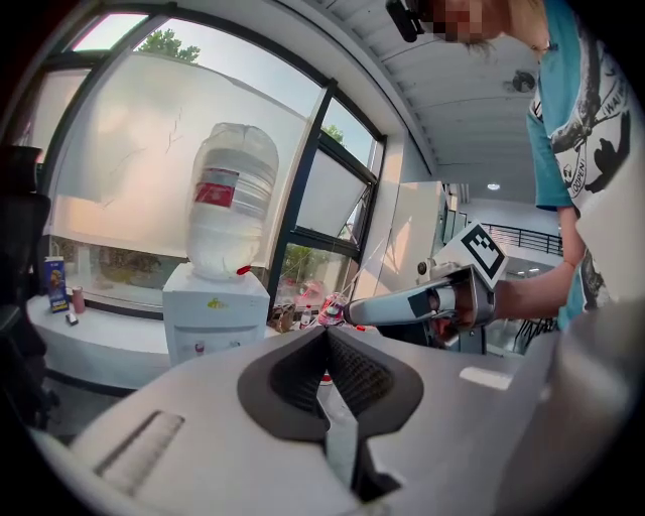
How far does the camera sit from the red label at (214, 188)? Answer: The camera is 0.328 meters from the red label at (214, 188).
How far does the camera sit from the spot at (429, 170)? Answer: The camera is 2.021 meters from the spot at (429, 170).
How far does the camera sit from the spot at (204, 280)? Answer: The camera is 0.373 meters from the spot at (204, 280).
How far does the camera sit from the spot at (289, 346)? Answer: The camera is 0.076 meters from the spot at (289, 346).
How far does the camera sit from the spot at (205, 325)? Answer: The camera is 0.328 meters from the spot at (205, 325).
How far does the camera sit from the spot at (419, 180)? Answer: The camera is 1.765 meters from the spot at (419, 180).
